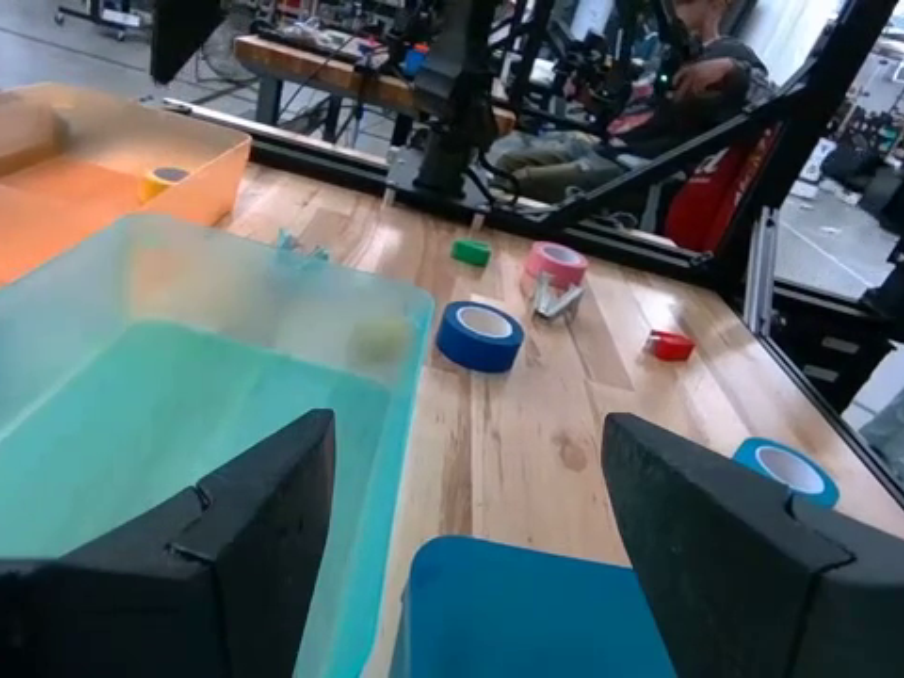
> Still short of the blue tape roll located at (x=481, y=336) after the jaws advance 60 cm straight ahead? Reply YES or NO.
NO
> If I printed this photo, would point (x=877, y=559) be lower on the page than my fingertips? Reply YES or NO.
YES
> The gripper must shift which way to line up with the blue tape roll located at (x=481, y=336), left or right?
right
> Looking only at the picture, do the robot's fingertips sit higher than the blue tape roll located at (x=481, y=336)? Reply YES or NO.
NO
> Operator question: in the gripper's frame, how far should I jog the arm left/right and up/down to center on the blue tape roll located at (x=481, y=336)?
3.2 cm to the right and 8.1 cm down
